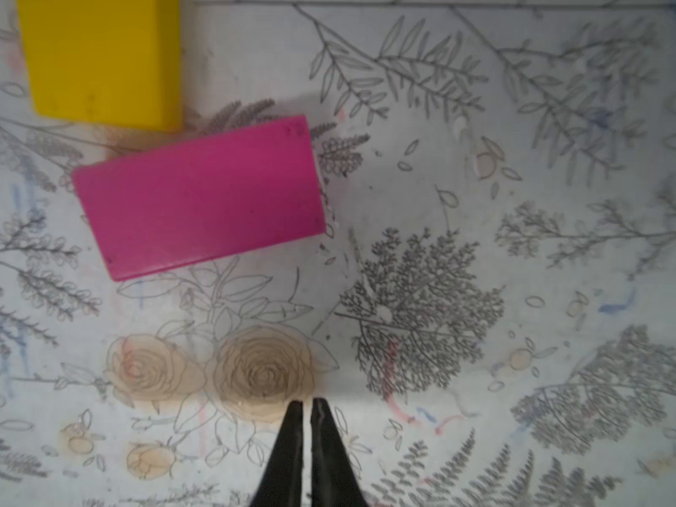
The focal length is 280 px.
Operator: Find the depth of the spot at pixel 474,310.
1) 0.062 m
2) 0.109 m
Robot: 2) 0.109 m
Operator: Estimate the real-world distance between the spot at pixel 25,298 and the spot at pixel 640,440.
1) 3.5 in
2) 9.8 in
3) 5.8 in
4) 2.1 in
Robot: 2) 9.8 in
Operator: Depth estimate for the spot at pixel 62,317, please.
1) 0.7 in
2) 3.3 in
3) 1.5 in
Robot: 2) 3.3 in
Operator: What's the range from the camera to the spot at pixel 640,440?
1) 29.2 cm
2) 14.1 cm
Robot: 2) 14.1 cm
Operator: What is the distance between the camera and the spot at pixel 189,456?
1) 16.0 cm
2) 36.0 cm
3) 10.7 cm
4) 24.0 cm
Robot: 3) 10.7 cm
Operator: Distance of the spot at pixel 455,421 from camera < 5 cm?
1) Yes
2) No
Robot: 2) No
